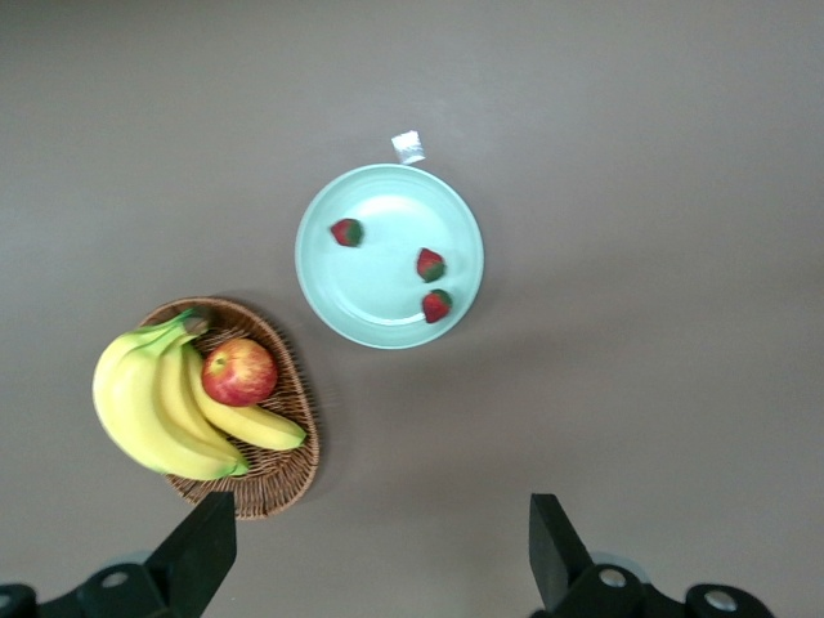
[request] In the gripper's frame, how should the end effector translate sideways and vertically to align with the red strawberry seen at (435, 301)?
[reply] right by 3.0 centimeters, up by 4.4 centimeters
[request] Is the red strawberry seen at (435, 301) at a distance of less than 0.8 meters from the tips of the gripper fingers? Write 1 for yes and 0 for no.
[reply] 1
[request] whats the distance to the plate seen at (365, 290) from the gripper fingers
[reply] 40.7 centimeters
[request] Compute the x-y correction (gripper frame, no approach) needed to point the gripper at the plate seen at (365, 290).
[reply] left by 4.7 centimeters, up by 5.4 centimeters
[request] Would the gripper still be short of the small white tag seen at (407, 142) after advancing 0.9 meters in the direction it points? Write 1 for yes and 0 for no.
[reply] 0
